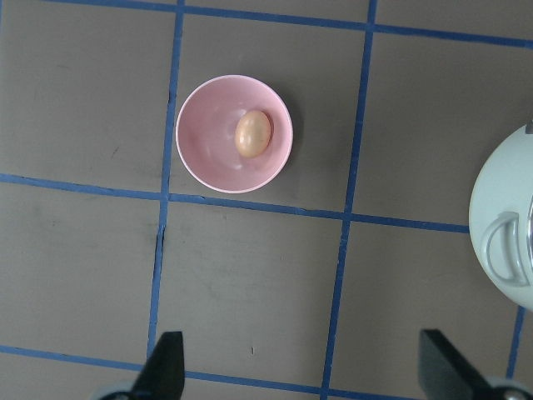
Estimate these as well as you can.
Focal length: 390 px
Give the lateral move that would center the gripper on the egg.
Options: right 3.2 cm | left 3.2 cm
Answer:
left 3.2 cm
Approach-axis distance from fingertips to the egg, please.
Options: 52.3 cm | 17.9 cm | 10.5 cm | 30.6 cm
Answer:
30.6 cm
